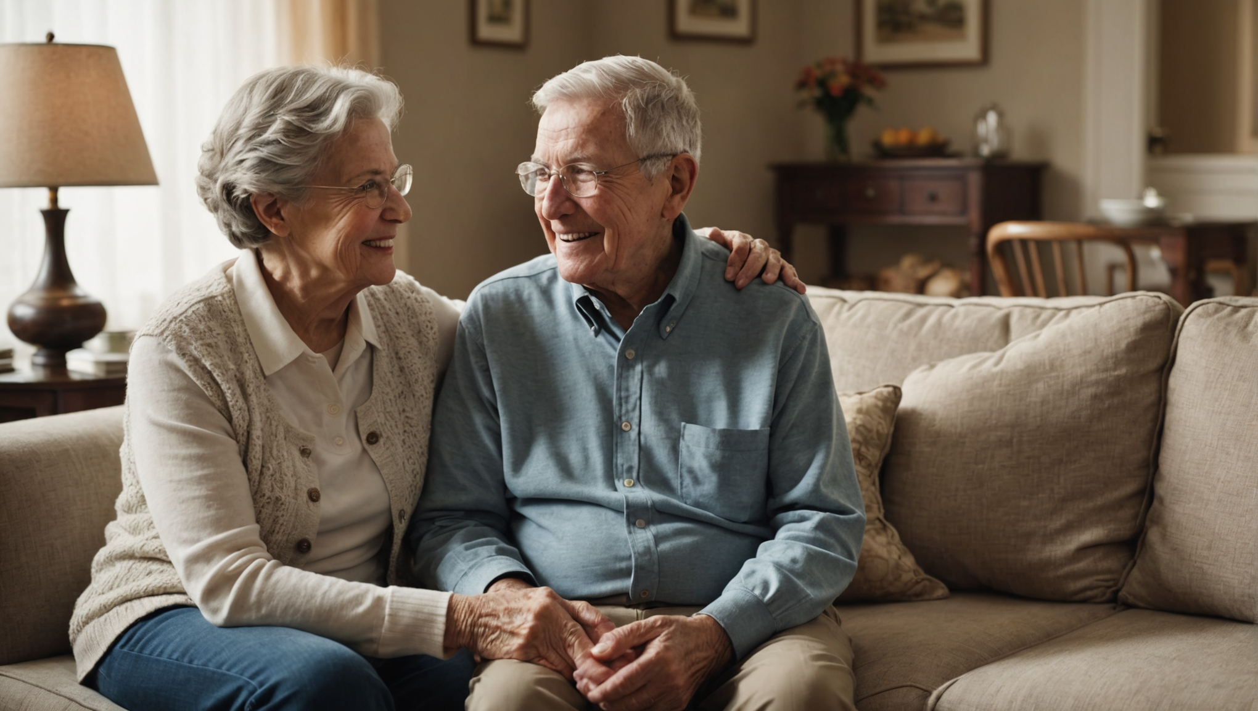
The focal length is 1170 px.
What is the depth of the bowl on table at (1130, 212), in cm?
432.4
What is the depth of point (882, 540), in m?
1.923
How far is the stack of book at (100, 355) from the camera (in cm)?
259.0
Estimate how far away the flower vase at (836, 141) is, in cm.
516.8
